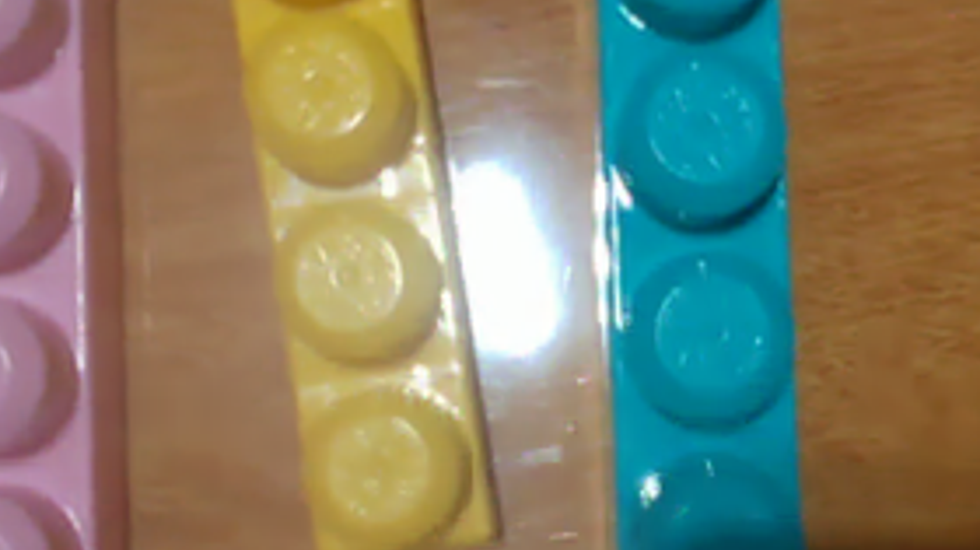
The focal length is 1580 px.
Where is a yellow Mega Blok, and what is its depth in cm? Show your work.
Location: (341, 110)
Opposite edges: (272, 201), (441, 175)
Apparent span = sqrt((441 - 272)^2 + (201 - 175)^2) = 171 px
True span: about 3.0 cm
Distance = focal length * true span / apparent span = 1580 * 3.0 / 171 = 27.7 cm
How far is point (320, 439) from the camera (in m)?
0.261
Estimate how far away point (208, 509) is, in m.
0.296
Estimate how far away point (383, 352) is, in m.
0.266
